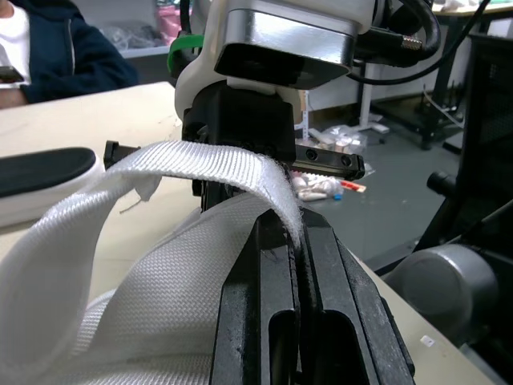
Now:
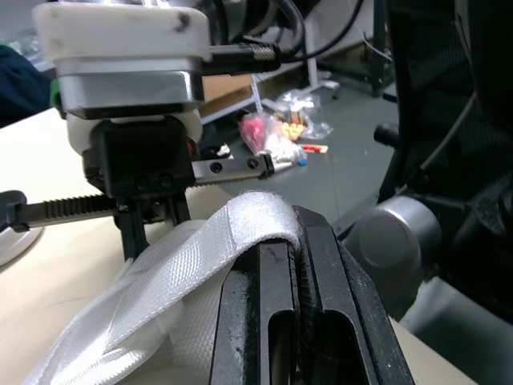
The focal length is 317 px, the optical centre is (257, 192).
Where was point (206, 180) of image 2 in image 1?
[300, 165]
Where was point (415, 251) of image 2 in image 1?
[466, 303]
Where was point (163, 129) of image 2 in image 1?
[272, 101]
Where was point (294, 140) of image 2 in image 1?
hidden
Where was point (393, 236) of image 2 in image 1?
[444, 282]
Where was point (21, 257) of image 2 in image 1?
hidden
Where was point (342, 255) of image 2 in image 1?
on the gripper
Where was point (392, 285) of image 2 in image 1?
hidden
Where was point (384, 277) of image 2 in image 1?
hidden
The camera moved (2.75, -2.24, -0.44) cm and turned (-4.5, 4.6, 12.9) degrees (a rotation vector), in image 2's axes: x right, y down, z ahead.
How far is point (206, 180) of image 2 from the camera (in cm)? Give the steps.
Match in image 1: (300, 165)
Lens distortion: small
Without the rotation = (300, 165) rotated by (4.5, -4.6, -12.9) degrees = (265, 134)
Parallax in x = 265 - 206 = 59 px
Pixels from centre = 265 - 257 = 8 px
Depth = (focal length * move right - pixels from centre * move ahead) / parallax = (317 * 2.75 - 8 * (-0.44)) / 59 = (871.75 - (-3.52)) / 59 = 875.27 / 59 = 14.8 cm
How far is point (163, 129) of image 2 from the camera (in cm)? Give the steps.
Match in image 1: (272, 101)
Lens distortion: small
Without the rotation = (272, 101) rotated by (4.5, -4.6, -12.9) degrees = (223, 75)
Parallax in x = 223 - 163 = 60 px
Pixels from centre = 223 - 257 = -34 px
Depth = (focal length * move right - pixels from centre * move ahead) / parallax = (317 * 2.75 - (-34) * (-0.44)) / 60 = (871.75 - 14.96) / 60 = 856.79 / 60 = 14.3 cm
